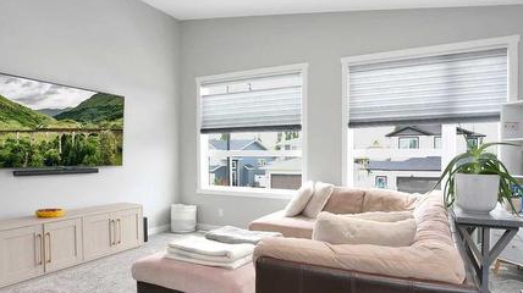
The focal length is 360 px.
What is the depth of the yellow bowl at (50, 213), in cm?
344.3
